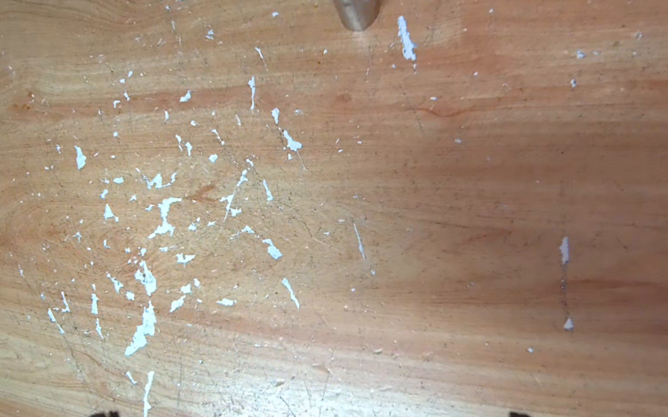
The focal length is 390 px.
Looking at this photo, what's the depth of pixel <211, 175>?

26.2 cm

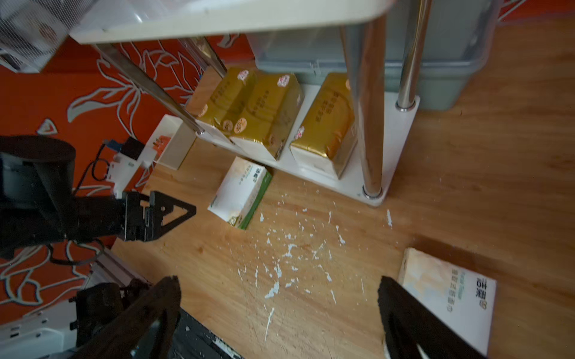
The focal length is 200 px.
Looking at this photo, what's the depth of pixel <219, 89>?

47.0 cm

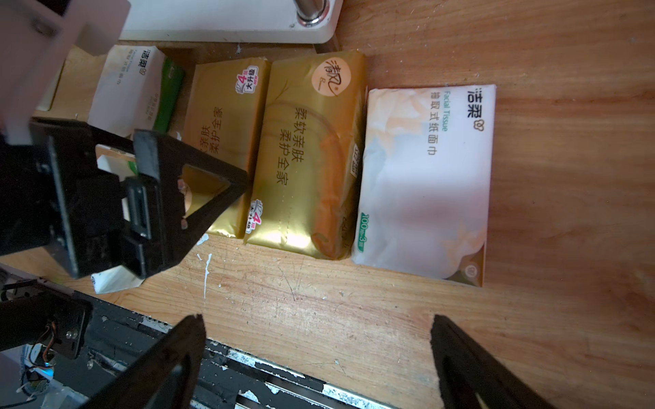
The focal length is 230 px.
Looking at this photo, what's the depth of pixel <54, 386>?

33.6 cm

